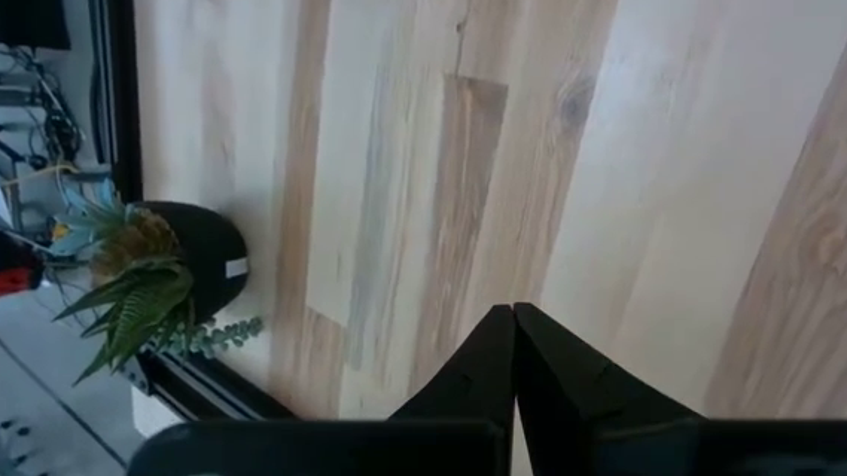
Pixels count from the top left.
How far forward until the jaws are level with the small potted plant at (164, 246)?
Ignoring sideways offset, the small potted plant at (164, 246) is ahead of the fingertips along the tool axis by 0.207 m.
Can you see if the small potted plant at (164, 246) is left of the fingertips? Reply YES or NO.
YES
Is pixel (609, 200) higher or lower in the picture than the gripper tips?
In the picture, pixel (609, 200) appears higher than the gripper tips.
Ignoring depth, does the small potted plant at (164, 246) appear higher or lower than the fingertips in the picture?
In the picture, the small potted plant at (164, 246) appears higher than the fingertips.
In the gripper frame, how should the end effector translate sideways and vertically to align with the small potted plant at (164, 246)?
The sideways and vertical offset from the gripper's axis to the small potted plant at (164, 246) is 0.214 m to the left and 0.059 m down.
